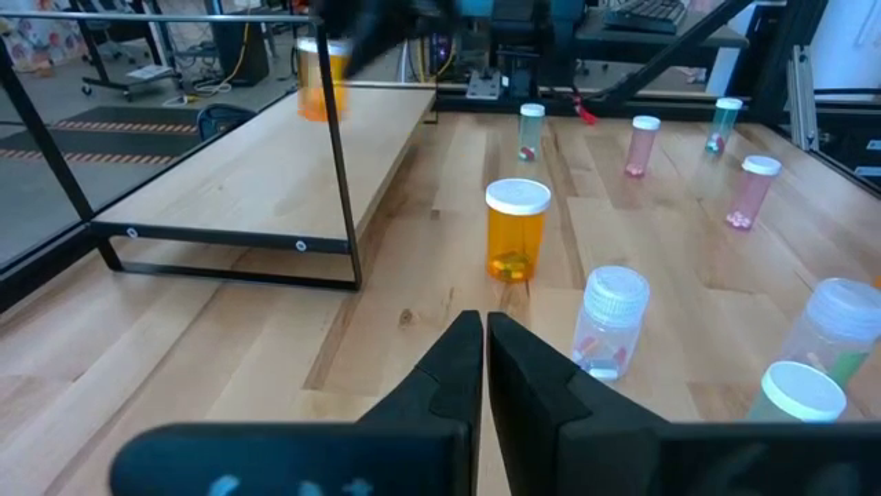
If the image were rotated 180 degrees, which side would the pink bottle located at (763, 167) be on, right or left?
left
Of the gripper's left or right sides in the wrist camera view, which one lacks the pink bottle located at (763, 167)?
left
